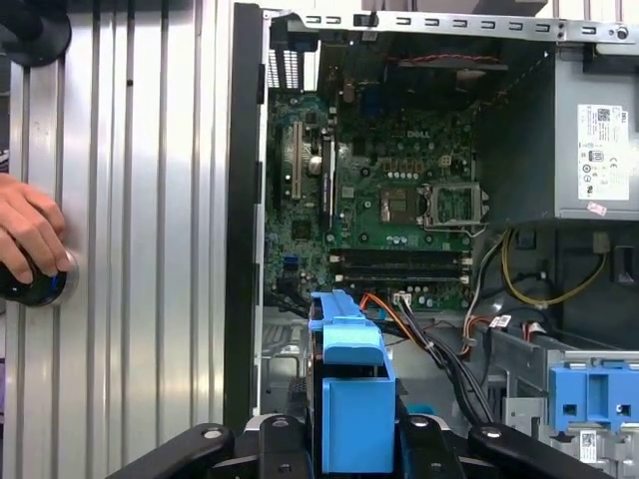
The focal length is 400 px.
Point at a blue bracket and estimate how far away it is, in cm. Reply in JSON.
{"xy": [357, 403], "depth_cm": 11.3}
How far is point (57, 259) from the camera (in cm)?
42.4
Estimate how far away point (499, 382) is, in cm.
46.0
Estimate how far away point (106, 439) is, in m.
0.45
